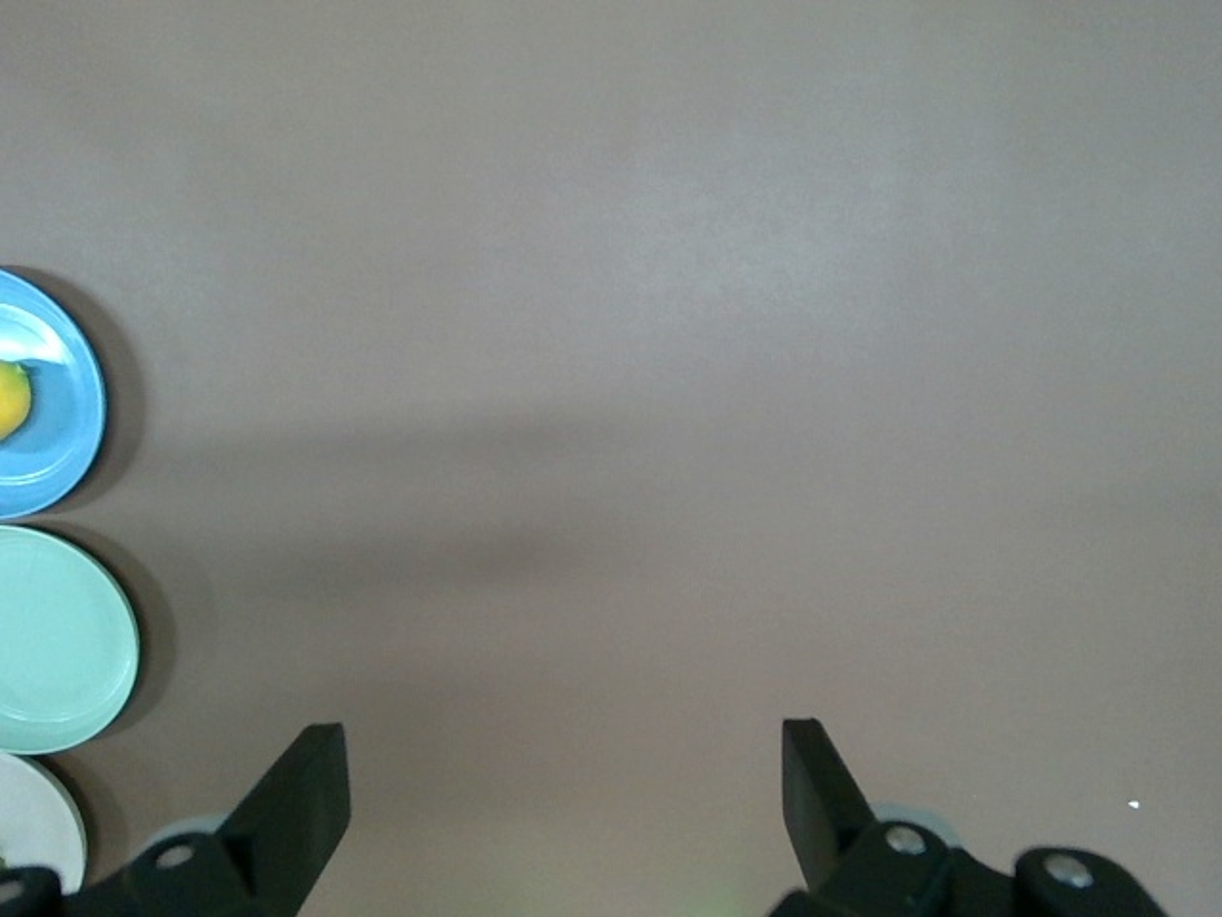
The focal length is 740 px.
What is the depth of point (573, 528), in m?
0.603
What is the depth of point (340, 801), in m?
0.148
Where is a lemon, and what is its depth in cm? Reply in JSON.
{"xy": [14, 383], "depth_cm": 55.8}
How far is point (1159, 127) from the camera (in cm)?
54.0
